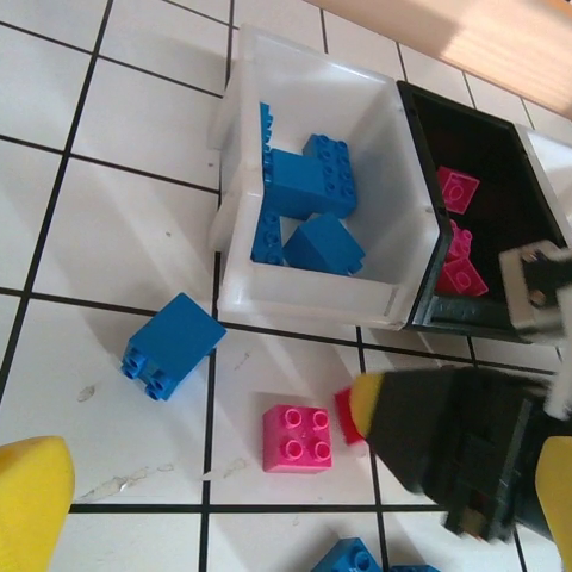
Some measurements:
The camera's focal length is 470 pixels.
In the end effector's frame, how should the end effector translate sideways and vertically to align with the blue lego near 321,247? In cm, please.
1.3 centimeters to the right, 3.6 centimeters down

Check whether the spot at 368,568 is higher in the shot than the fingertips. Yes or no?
no

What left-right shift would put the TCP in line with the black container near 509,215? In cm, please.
16.6 centimeters to the right

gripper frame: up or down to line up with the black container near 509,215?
down

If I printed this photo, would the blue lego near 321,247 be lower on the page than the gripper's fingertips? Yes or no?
no

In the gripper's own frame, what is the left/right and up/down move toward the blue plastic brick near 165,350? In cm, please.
6.5 centimeters to the left, 5.4 centimeters down

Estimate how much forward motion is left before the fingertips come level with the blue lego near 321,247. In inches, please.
8.2 inches

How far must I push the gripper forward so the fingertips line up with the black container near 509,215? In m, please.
0.292 meters

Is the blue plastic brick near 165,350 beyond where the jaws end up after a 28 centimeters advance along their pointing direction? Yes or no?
no

